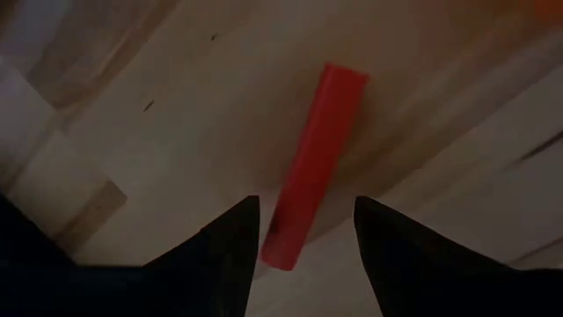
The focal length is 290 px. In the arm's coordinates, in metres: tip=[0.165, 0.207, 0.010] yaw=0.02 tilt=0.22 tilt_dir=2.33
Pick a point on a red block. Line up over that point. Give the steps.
Red block: pixel (307, 176)
Where the gripper would land: (309, 211)
Offset right in the picture: about -0.001 m
Offset up in the picture: about 0.015 m
Picture right, in the arm's axes = (cos(yaw), sin(yaw)) = (cos(0.02), sin(0.02)) = (1.000, 0.020)
Picture up, in the arm's axes = (-sin(yaw), cos(yaw)) = (-0.020, 1.000)
Move = offset right * picture right + offset up * picture up = -0.001 * (1.000, 0.020) + 0.015 * (-0.020, 1.000) = (-0.001, 0.015) m
Goal = tip + move = (0.165, 0.207) + (-0.001, 0.015) = (0.164, 0.222) m
Length of the move = sqrt((-0.001)^2 + 0.015^2) = 0.015 m
Already lined up (within 0.02 m)? 0.015 < 0.02, so yes
